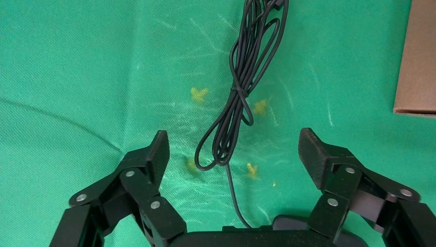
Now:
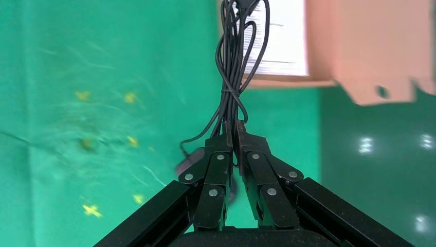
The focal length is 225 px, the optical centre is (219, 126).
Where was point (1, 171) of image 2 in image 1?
[85, 185]
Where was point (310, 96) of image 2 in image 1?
out of view
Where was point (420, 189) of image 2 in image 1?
out of view
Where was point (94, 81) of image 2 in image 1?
[218, 75]
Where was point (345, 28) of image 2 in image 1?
out of view
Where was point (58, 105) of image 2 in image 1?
[166, 104]
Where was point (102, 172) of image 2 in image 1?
[204, 207]
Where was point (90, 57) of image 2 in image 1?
[219, 38]
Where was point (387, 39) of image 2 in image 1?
out of view
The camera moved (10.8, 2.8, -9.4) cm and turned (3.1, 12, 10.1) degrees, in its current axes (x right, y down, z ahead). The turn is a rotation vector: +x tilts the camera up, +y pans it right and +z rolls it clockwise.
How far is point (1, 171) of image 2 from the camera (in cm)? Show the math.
Same point in image 1: (85, 185)
Lens distortion: small
With the camera's turn undone = (85, 185) rotated by (-3.1, -12, -10.1) degrees = (24, 241)
Shift in y = 241 − 171 = 70 px
Pixels from centre = 241 − 126 = 115 px
Depth = (focal length × move down − pixels from centre × move ahead) / shift = (225 × 2.8 − 115 × (-9.4)) / 70 = (630 − (-1081)) / 70 = 1711 / 70 = 24.4 cm
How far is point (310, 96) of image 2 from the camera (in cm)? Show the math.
Same point in image 1: out of view, so can't triangulate
Estimated depth ≈ 39.8 cm
